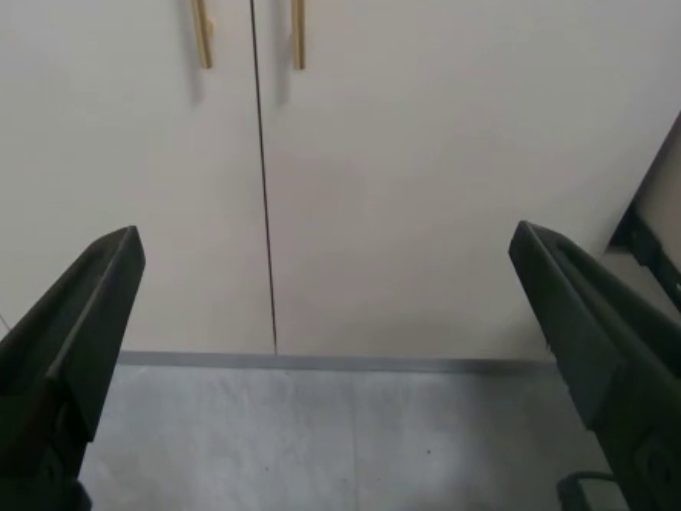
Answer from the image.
The distance from the camera to the spot at 28,201 comes out to 55.2 centimetres.
The distance from the camera to the spot at 486,148 comes out to 53.8 centimetres.
The distance from the camera to the spot at 279,474 comes out to 76.0 centimetres.
The distance from the camera to the spot at 437,241 comes out to 62.8 centimetres.
